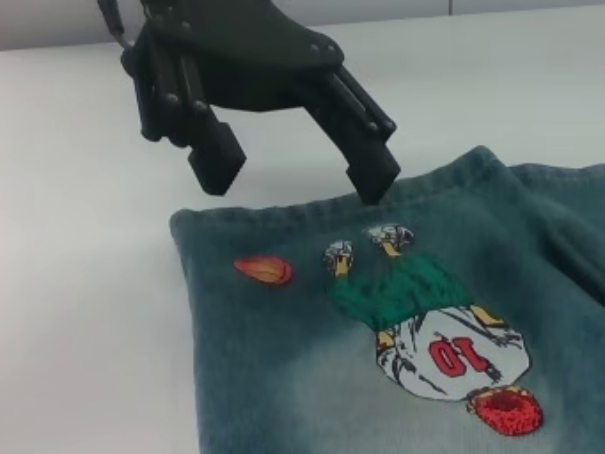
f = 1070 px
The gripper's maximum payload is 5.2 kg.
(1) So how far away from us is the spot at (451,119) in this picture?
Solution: 67.3 cm.
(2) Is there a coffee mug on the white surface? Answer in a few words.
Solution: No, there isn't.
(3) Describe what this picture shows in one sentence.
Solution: A black robotic gripper hovers over a piece of blue denim, decorated with a colorful cartoon figure in sports clothes, lying on a white surface.
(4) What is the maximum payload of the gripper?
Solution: The gripper's maximum payload is 5.2 kg.
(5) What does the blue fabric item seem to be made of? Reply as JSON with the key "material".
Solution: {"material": "denim"}
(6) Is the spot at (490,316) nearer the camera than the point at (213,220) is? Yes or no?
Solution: Yes.
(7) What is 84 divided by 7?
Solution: 84 divided by 7 is 12.
